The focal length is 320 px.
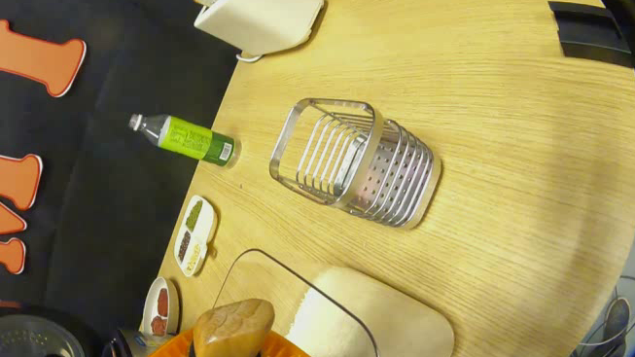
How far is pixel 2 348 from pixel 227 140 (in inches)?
22.16

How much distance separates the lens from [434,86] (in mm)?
279

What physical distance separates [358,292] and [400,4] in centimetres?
37.1

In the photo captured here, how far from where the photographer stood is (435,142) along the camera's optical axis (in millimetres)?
269

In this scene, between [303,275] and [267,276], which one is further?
[267,276]

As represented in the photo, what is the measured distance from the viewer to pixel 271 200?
0.457 meters

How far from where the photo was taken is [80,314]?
63.5 cm

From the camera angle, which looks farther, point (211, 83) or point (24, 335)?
point (211, 83)

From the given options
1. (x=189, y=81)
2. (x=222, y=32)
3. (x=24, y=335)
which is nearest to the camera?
(x=24, y=335)

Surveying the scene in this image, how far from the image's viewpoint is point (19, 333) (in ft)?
0.755

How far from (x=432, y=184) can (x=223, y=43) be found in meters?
0.718

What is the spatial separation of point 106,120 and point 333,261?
0.633 m

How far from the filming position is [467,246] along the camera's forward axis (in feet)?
0.723

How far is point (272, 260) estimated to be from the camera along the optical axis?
0.410 meters

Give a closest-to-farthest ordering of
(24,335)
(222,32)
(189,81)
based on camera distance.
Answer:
(24,335) < (222,32) < (189,81)

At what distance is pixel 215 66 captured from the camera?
73.6 centimetres

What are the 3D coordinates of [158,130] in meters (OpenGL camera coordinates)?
(-0.259, 0.094, -0.464)

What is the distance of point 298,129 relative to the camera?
0.451m

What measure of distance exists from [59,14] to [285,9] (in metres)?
0.565

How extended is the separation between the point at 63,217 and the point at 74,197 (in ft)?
0.222

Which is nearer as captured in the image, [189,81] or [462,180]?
[462,180]

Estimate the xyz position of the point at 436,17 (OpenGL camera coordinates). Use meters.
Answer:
(0.146, 0.193, -0.283)

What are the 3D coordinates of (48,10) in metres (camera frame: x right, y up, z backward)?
(-0.582, 0.486, -0.421)
